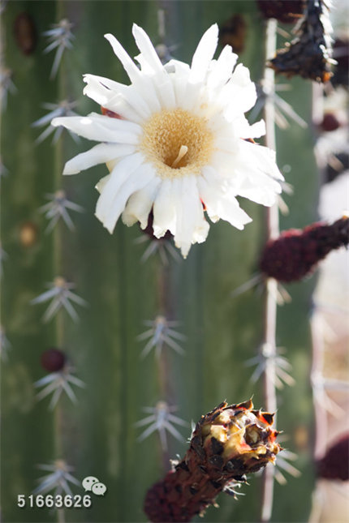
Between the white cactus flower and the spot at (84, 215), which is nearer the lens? The white cactus flower
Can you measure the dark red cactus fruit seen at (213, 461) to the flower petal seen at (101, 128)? 10.5 centimetres
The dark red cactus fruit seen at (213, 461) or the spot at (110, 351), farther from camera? The spot at (110, 351)
